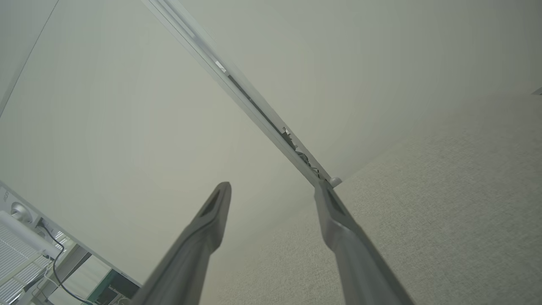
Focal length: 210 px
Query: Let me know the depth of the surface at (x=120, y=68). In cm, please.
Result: roughly 64.3 cm
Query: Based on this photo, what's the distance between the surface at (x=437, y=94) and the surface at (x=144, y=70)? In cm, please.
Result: roughly 89.6 cm
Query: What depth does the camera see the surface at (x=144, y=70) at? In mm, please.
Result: roughly 645 mm
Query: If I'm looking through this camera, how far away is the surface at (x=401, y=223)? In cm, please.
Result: roughly 27.0 cm
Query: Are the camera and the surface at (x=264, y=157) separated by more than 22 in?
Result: yes
